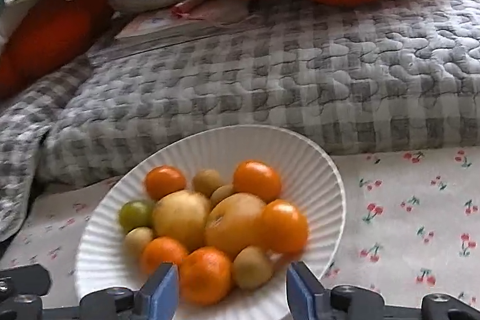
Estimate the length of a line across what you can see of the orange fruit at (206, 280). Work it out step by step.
Actual size ≈ 3.9 cm
Edges: (206, 247), (206, 305)
Size in pixels = 305 - 247 = 58 px
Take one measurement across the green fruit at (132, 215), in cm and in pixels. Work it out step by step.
Actual size ≈ 3.0 cm
Edges: (118, 220), (152, 210)
Size in pixels = sqrt((152 - 118)^2 + (220 - 210)^2) = 35 px
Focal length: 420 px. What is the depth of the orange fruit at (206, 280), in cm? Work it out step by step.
Depth = focal length * actual size / size in pixels = 420 * 3.9 / 58 = 28.2 cm
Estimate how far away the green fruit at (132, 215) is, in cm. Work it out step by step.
Depth = focal length * actual size / size in pixels = 420 * 3.0 / 35 = 36.0 cm
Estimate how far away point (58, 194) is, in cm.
46.8
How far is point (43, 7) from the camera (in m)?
0.567
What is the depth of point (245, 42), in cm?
43.7
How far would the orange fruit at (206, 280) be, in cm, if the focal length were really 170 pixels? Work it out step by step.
Depth = focal length * actual size / size in pixels = 170 * 3.9 / 58 = 11.4 cm
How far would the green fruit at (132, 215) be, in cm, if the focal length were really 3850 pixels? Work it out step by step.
Depth = focal length * actual size / size in pixels = 3850 * 3.0 / 35 = 330.0 cm
